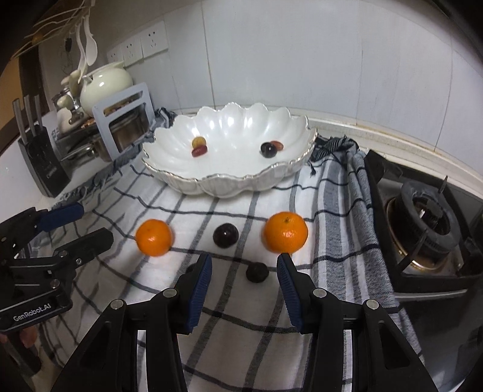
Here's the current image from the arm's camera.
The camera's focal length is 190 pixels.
1. For a two-finger grasp, how wide is the dark fruit at (225, 236)? No need to be exact.
0.03 meters
2. Could you check which is nearer to the camera, the dark fruit at (225, 236) or the glossy white scalloped bowl?
The dark fruit
3. What is the Euclidean distance between the dark fruit at (225, 236) and the glossy white scalloped bowl at (234, 166)? No need to be exact.
0.15 meters
